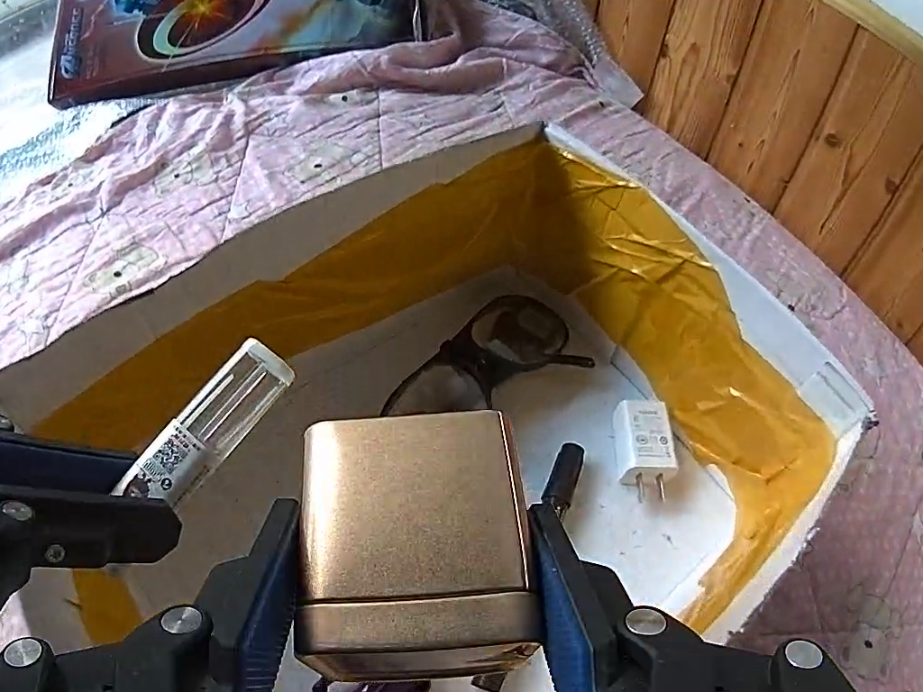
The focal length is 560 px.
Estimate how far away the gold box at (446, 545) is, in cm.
10.8
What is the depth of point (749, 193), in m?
0.451
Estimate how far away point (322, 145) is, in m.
0.448
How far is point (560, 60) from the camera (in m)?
0.523
